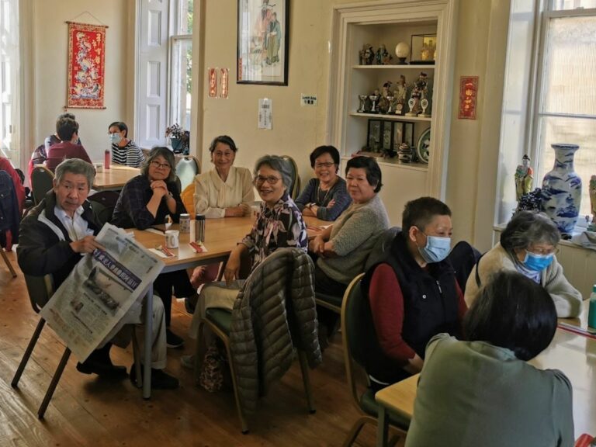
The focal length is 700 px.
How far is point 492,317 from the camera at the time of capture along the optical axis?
5.58 ft

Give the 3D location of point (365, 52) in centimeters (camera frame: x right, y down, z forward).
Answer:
(54, -139, 569)

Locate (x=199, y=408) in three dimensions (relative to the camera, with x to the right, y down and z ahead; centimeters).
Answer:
(-47, 89, 333)

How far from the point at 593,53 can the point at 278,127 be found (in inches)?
111

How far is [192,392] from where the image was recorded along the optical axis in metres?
3.49

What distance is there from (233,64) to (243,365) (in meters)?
4.33

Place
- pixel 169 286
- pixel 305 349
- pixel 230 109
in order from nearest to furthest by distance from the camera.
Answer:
pixel 305 349
pixel 169 286
pixel 230 109

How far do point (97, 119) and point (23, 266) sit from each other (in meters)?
5.50

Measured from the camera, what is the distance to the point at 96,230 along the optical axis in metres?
3.34

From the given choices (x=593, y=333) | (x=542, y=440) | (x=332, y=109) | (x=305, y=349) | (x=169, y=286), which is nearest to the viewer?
(x=542, y=440)

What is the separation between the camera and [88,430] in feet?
10.1

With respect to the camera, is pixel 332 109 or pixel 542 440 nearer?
pixel 542 440

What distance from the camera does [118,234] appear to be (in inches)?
121

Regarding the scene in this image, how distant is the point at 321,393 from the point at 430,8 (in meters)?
2.86

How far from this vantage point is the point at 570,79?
14.7 feet

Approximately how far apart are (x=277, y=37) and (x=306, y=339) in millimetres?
3778

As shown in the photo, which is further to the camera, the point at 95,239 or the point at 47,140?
the point at 47,140

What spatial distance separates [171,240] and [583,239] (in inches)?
95.4

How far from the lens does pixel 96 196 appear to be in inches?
168

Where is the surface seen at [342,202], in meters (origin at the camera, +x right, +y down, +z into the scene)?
(0.30, -0.14, 4.69)

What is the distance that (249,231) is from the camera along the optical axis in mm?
4046

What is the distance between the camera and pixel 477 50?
4.69 m

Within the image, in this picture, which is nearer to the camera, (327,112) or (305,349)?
(305,349)
